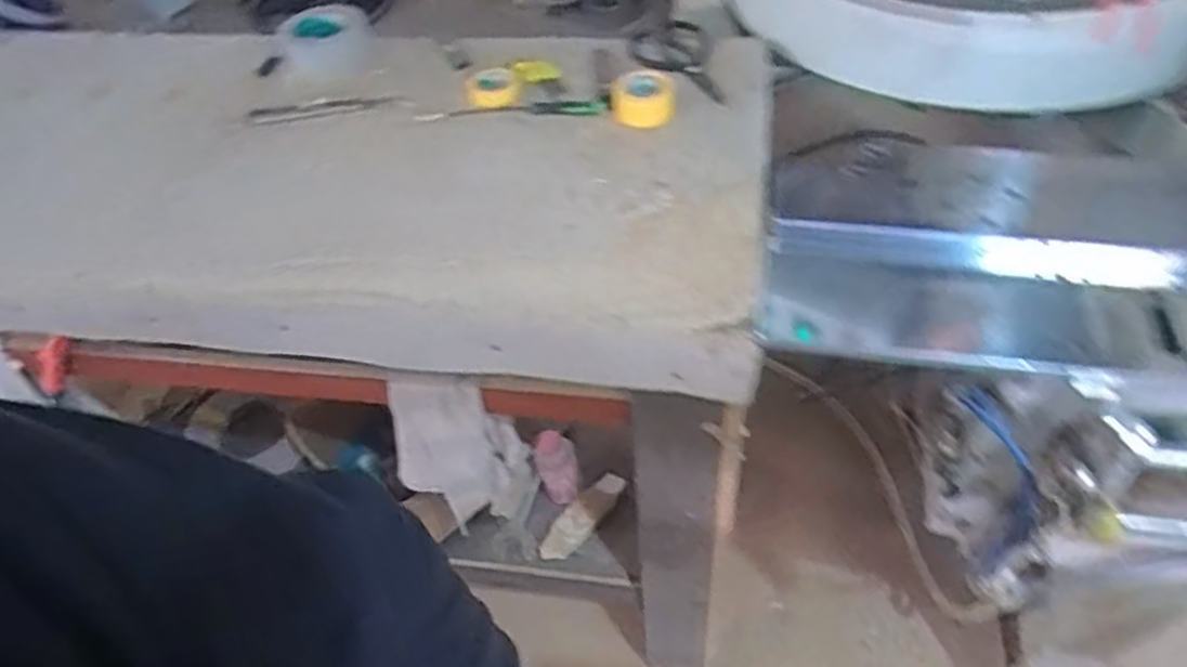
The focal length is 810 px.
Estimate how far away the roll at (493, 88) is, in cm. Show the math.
Opposite edges: (465, 86), (522, 86)
Real span ≈ 7.2 cm
Span in the image = 522 - 465 = 57 px
Depth = focal length · real span / span in the image = 810 · 7.2 / 57 = 102.3 cm
